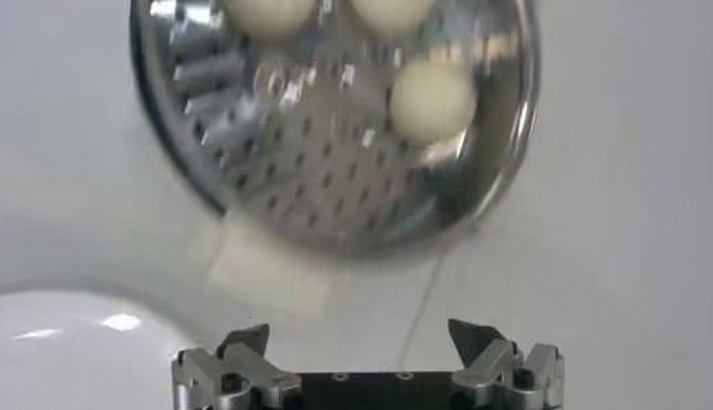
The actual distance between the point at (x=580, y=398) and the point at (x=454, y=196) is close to 16.5 inches.
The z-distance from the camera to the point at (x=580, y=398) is 23.4 inches.
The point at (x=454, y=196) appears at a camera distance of 14.2 inches.
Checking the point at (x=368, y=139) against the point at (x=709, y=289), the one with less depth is the point at (x=368, y=139).
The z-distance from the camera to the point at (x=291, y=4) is 12.1 inches.
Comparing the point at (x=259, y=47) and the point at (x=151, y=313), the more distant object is the point at (x=151, y=313).
